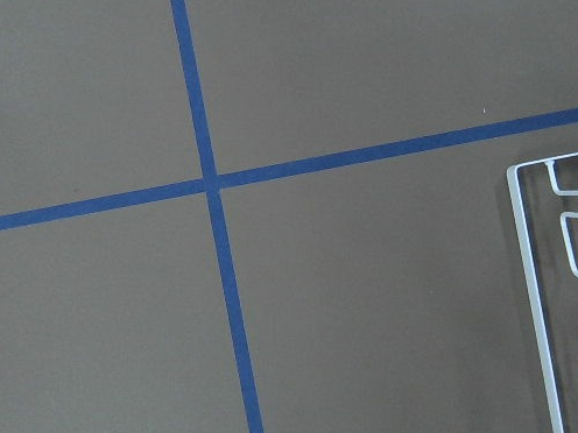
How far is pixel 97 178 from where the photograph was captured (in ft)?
1.280

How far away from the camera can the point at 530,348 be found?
1.271ft

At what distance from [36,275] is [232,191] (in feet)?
0.511

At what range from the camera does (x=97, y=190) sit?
39.1 centimetres

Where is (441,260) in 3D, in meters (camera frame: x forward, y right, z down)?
(0.387, 0.108, 0.031)

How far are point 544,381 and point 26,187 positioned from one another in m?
0.396

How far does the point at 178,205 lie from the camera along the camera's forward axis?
39.0 cm

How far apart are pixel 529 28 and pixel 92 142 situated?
1.063 ft

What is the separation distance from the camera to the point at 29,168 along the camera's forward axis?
39.1 centimetres

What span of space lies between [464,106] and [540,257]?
0.119 meters

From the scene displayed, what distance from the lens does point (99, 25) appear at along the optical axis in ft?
1.271

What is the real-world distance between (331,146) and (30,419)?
11.64 inches

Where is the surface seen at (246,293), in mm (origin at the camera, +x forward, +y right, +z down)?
(390, -31, 56)

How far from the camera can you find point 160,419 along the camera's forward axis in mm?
394

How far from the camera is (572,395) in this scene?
0.386m

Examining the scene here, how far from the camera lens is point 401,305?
15.28 inches

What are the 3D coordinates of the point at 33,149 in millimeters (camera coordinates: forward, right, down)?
(391, -187, -49)

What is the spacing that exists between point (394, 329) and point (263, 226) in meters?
0.118
